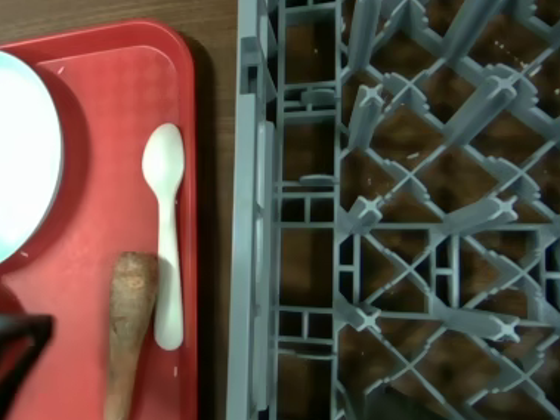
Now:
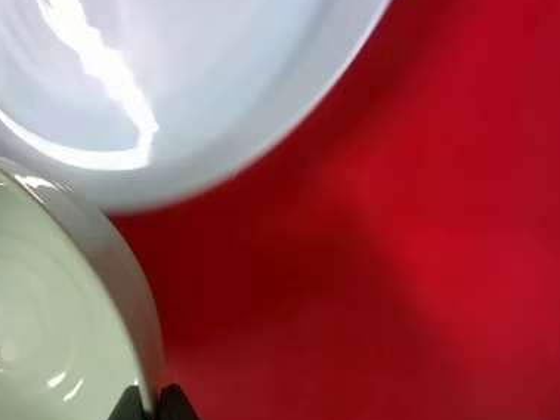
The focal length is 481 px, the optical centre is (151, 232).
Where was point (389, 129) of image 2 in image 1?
[76, 233]
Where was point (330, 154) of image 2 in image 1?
[59, 244]
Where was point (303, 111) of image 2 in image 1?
[38, 228]
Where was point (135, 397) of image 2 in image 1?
on the gripper
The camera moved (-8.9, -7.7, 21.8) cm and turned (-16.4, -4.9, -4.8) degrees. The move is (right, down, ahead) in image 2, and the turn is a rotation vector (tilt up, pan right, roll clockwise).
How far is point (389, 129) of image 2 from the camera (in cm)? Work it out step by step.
Same point in image 1: (76, 233)
Lens distortion: small
With the camera's turn undone = (76, 233) rotated by (16.4, 4.9, 4.8) degrees = (122, 87)
Shift in x = 122 − 389 = -267 px
Pixels from centre = 122 − 151 = -29 px
Depth = (focal length × move right − pixels from centre × move ahead) / shift = (481 × (-8.9) − (-29) × 21.8) / (-267) = (-4280.9 − (-632.2)) / (-267) = -3648.7 / (-267) = 13.7 cm
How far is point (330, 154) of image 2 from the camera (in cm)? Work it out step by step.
Same point in image 1: (59, 244)
Lens distortion: small
With the camera's turn undone = (59, 244) rotated by (16.4, 4.9, 4.8) degrees = (104, 98)
Shift in x = 104 − 330 = -226 px
Pixels from centre = 104 − 151 = -47 px
Depth = (focal length × move right − pixels from centre × move ahead) / shift = (481 × (-8.9) − (-47) × 21.8) / (-226) = (-4280.9 − (-1024.6)) / (-226) = -3256.3 / (-226) = 14.4 cm
